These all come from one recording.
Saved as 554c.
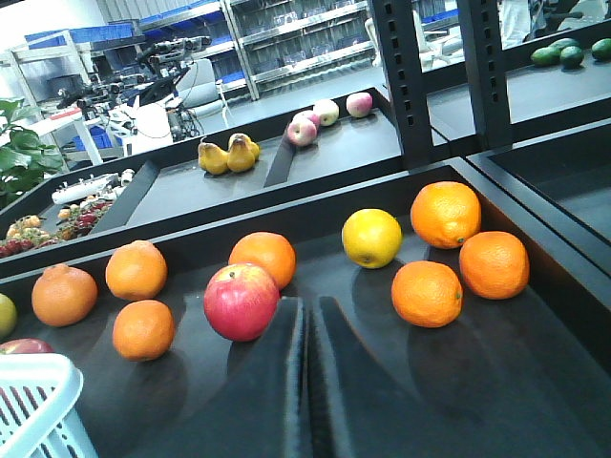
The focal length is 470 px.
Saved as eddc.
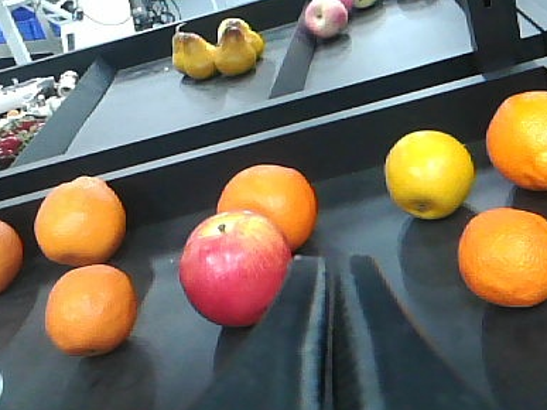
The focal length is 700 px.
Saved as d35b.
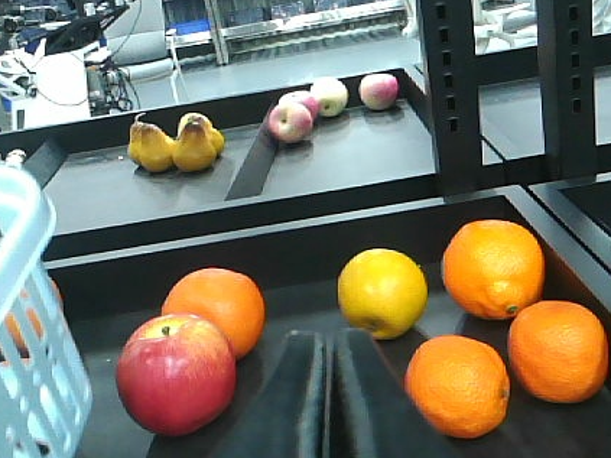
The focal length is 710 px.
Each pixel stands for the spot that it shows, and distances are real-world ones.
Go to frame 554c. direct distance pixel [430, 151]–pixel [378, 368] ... 75 cm
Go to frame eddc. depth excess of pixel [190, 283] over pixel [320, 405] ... 48 cm
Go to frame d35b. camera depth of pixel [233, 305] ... 66 cm
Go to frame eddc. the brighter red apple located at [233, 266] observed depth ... 55 cm
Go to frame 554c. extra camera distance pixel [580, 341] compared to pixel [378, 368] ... 37 cm
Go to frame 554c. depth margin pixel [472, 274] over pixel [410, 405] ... 46 cm
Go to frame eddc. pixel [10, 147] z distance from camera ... 120 cm
